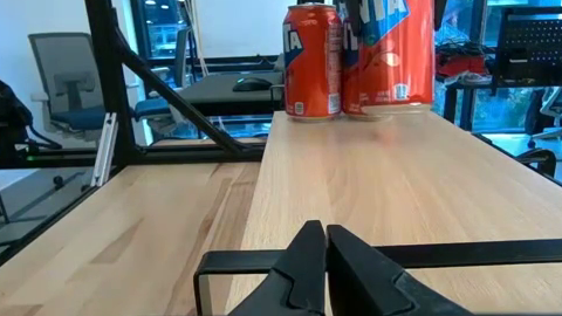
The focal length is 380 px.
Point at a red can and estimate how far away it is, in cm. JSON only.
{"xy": [397, 45], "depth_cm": 31.3}
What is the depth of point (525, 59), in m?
1.878
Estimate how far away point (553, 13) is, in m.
1.826
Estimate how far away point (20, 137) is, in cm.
78.6
